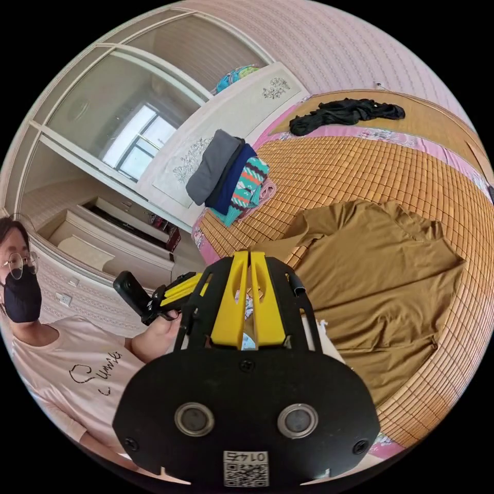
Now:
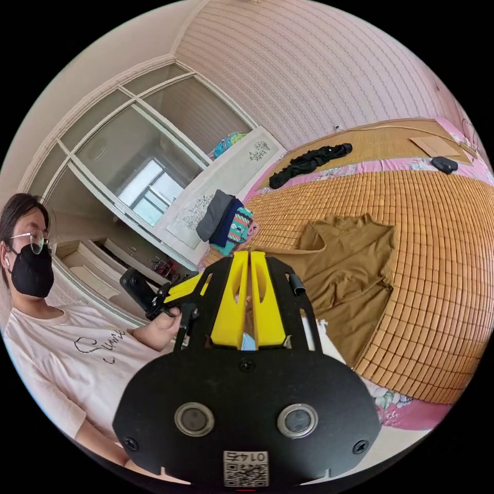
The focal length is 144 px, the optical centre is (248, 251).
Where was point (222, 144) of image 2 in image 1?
[228, 78]
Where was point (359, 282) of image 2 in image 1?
[412, 328]
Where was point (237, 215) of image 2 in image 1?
[246, 170]
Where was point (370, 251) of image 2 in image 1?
[433, 286]
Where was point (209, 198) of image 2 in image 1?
[206, 142]
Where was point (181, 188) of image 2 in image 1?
[175, 130]
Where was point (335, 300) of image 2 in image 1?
[378, 344]
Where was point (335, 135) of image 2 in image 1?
[377, 91]
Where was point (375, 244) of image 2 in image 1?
[440, 278]
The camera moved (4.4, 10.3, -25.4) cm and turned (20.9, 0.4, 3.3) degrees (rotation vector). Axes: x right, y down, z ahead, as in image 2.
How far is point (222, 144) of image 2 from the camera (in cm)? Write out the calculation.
In image 1: (228, 78)
Lens distortion: too large to triangulate
Depth by eye ≈ 161.2 cm
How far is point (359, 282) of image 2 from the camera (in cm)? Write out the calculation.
In image 1: (412, 328)
Lens distortion: too large to triangulate
Depth by eye ≈ 34.8 cm
